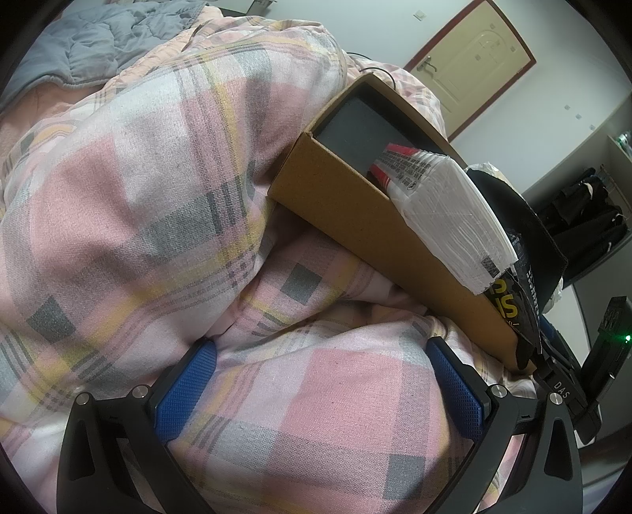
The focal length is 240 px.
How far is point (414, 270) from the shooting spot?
104 mm

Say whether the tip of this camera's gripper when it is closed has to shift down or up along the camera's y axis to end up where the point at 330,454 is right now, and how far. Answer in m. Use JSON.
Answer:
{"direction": "down", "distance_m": 0.018}

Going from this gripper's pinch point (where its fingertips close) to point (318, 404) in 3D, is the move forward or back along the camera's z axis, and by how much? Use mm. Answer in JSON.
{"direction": "back", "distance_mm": 61}

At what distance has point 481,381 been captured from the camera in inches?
2.49

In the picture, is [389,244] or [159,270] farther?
[389,244]

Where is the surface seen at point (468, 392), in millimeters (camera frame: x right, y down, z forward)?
(50, 41, 61)

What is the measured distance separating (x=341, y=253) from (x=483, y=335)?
10.6 cm

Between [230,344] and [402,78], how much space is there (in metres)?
0.621

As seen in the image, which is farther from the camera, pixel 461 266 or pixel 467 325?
pixel 467 325

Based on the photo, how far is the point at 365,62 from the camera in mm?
424

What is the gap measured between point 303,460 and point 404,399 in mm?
39

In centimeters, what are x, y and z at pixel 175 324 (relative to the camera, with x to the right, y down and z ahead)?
(-5.3, 2.1, 7.7)

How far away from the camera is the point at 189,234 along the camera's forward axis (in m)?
0.065

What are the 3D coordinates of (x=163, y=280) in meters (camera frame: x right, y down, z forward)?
(-0.048, 0.004, 0.064)

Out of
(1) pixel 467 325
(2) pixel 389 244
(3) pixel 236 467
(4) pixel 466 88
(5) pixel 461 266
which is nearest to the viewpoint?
(3) pixel 236 467

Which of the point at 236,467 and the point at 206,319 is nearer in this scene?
the point at 236,467

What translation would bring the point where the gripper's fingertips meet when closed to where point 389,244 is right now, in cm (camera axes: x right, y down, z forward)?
(3.0, -4.4, -3.4)

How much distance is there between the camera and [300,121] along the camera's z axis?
0.097 metres

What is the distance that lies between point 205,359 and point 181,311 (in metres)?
0.024

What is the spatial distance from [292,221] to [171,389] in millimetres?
86

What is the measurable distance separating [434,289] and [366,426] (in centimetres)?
7.5

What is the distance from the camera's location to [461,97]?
5.002 ft

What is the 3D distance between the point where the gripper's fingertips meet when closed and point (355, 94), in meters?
0.225

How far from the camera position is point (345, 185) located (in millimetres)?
81

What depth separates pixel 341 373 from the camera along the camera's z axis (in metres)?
0.082

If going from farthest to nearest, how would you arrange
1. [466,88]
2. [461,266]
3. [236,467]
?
1. [466,88]
2. [461,266]
3. [236,467]

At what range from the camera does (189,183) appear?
0.197ft
